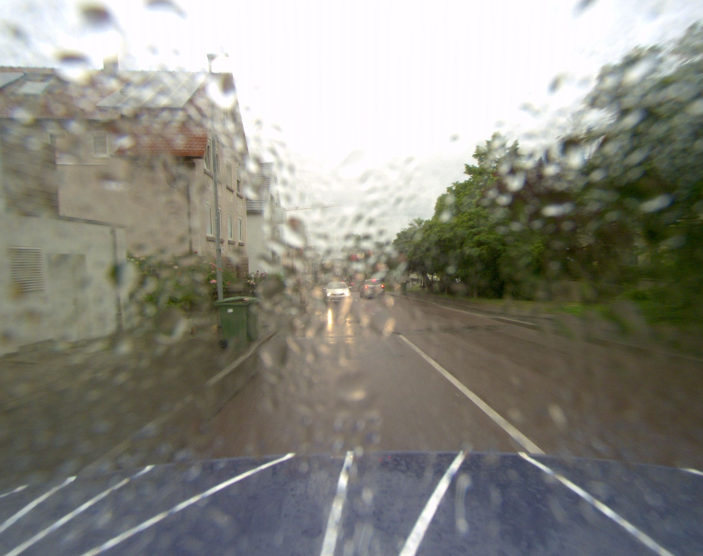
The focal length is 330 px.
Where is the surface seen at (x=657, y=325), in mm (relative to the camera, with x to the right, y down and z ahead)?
(7513, 1173, 8178)

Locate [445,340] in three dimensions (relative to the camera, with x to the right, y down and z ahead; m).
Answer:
(2.56, 1.70, 9.05)

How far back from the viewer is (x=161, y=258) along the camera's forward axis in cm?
1380

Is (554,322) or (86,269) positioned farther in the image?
(554,322)

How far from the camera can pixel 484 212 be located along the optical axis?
22.7 metres

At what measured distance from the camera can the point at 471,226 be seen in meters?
18.3

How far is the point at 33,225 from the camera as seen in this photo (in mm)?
6941

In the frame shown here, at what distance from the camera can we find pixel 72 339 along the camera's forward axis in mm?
8126

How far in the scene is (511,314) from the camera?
518 inches

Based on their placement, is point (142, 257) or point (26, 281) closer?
point (26, 281)

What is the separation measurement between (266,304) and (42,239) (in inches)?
446

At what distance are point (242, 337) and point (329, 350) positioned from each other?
6.60 ft

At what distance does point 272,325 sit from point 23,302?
21.6ft

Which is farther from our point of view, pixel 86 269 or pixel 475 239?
pixel 475 239

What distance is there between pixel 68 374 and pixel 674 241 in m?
12.7

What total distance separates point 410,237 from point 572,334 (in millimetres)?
22064

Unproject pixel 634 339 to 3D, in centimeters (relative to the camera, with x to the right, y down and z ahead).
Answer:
(642, 138, 754)

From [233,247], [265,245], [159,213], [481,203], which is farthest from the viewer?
[265,245]

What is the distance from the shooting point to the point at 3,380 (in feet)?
17.8

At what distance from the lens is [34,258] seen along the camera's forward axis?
6925mm

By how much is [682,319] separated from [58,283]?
14313 mm

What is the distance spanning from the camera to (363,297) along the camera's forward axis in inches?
1073

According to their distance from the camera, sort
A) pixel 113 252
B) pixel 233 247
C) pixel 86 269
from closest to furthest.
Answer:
pixel 86 269 → pixel 113 252 → pixel 233 247
